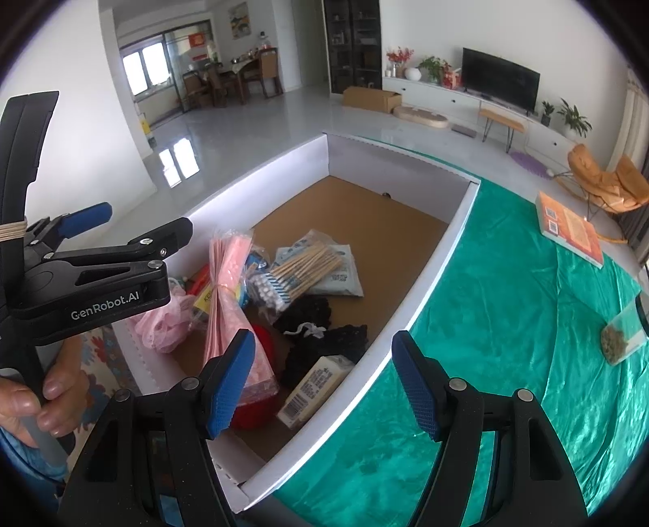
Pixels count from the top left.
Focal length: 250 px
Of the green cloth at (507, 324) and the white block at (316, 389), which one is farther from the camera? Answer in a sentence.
Between the white block at (316, 389) and the green cloth at (507, 324), the greater distance from the camera belongs to the green cloth.
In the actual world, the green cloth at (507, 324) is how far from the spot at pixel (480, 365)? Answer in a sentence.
The 3D distance between the green cloth at (507, 324) and the spot at pixel (480, 365) comes to 7.7 cm.
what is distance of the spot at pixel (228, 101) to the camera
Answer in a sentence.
The spot at pixel (228, 101) appears at a camera distance of 331.7 cm.
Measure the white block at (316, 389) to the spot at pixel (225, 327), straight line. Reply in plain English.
Straight-line distance, the white block at (316, 389) to the spot at pixel (225, 327): 9.9 cm.
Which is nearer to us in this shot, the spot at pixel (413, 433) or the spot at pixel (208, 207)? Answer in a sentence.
Comparing the spot at pixel (413, 433) with the spot at pixel (208, 207), the nearer to the camera is the spot at pixel (413, 433).
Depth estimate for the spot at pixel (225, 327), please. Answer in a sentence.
Relative to the camera, the spot at pixel (225, 327) sits at a depth of 21.3 cm.
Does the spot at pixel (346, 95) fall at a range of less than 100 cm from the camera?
No.
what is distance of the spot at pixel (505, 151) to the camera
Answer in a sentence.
The distance between the lens and the spot at pixel (505, 151) is 173.8 cm.
